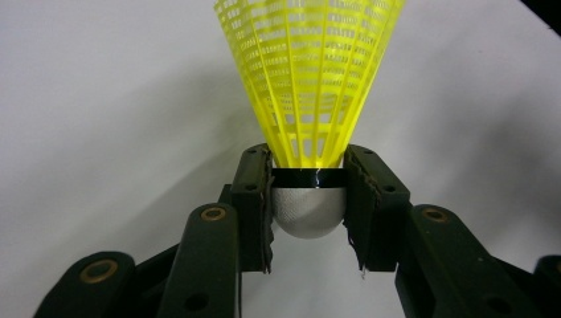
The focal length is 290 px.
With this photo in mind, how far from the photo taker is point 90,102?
0.13m

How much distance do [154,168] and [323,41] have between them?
3.78 inches

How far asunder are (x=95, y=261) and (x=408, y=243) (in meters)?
0.07

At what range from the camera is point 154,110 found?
0.449 feet

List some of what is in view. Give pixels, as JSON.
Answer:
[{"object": "mesh skirt", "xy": [307, 80]}]

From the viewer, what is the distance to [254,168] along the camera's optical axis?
3.36 inches

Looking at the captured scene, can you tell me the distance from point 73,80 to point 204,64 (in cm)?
6.0

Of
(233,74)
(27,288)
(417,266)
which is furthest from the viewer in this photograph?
(233,74)

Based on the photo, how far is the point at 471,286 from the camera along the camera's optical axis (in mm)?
48

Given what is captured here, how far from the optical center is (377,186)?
7.3 centimetres

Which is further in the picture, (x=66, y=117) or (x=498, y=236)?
(x=498, y=236)

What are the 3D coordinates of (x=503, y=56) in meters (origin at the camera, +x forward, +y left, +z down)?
(0.204, -0.160, -0.074)

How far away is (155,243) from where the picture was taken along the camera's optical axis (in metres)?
0.12

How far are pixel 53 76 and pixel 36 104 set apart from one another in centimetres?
1.5

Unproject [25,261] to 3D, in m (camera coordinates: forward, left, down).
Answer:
(0.109, 0.098, 0.039)

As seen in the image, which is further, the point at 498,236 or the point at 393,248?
the point at 498,236

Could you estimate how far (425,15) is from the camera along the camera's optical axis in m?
0.20

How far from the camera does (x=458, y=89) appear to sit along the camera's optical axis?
0.18 metres
